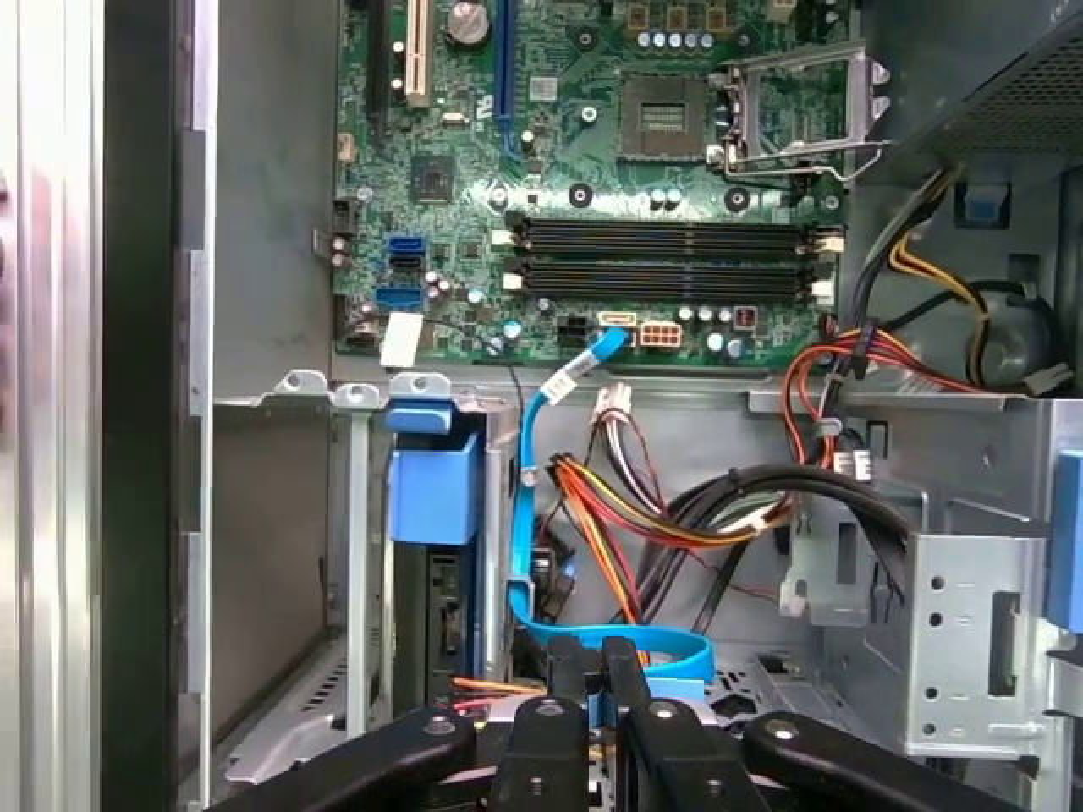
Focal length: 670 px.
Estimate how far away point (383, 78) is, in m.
0.318
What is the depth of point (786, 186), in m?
0.314
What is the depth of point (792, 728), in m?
0.105
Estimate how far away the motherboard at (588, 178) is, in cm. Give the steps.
Actual span ≈ 24.0 cm
Opposite edges: (338, 171), (842, 187)
Span in pixels = sqrt((842 - 338)^2 + (187 - 171)^2) = 504 px
Distance = focal length * actual span / span in pixels = 670 * 24.0 / 504 = 31.9 cm
